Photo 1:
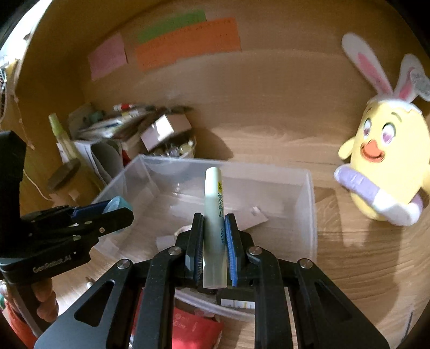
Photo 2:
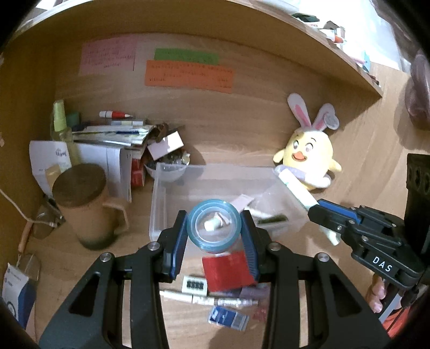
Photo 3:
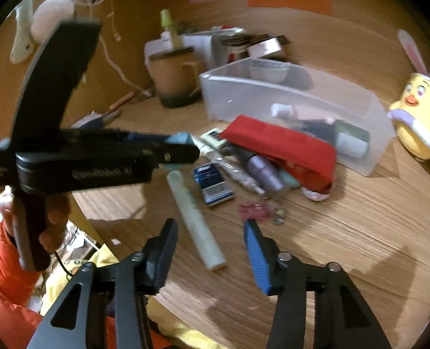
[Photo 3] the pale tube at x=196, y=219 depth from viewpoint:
13.9 cm
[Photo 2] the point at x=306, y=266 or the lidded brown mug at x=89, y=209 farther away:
The lidded brown mug at x=89, y=209
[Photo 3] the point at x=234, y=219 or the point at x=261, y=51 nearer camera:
The point at x=234, y=219
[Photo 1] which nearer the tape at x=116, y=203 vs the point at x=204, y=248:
The point at x=204, y=248
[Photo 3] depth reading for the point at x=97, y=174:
7.1 cm
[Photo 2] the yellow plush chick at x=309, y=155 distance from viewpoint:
37.9 cm
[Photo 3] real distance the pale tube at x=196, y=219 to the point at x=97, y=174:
8.8 cm
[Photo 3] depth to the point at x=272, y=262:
7.0 cm
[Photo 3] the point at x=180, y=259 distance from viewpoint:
12.8 cm
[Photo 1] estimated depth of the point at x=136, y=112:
28.2 cm
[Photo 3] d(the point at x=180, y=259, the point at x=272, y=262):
8.5 cm
